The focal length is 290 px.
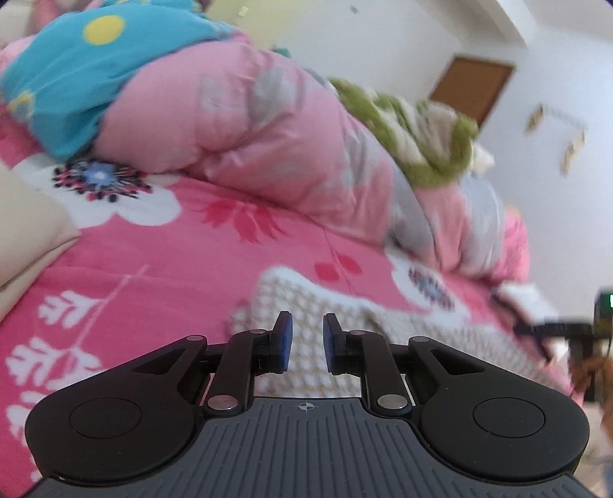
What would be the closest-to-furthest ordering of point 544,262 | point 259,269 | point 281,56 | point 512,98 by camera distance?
point 259,269 < point 281,56 < point 544,262 < point 512,98

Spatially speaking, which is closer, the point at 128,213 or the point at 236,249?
the point at 128,213

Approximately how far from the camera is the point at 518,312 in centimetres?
62.3

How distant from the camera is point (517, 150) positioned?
4.862 feet

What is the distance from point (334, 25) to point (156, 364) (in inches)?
99.06

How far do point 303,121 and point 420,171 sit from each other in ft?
0.820

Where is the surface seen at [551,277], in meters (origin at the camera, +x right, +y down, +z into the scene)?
(1.359, 0.143, 1.159)

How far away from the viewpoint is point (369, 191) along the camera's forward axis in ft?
1.617

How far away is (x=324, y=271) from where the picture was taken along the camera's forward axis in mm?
391

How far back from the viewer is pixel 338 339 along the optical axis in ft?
0.346

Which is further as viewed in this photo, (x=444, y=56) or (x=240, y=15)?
(x=444, y=56)

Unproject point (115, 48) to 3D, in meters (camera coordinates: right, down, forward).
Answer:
(-0.239, -0.253, 0.229)

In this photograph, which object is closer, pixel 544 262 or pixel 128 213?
pixel 128 213

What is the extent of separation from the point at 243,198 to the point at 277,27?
1766 mm

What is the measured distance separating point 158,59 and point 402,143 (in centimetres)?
42.4

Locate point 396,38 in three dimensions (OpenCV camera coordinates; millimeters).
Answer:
(787, -1874, 1916)

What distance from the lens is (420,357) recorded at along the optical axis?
0.264ft

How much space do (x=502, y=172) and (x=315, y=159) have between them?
1801 millimetres

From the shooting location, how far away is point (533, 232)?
1.316 metres

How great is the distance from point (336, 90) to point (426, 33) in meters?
2.402

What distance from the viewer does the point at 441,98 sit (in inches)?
84.89

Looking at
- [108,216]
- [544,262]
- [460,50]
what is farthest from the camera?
[460,50]

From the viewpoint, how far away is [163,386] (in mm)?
61
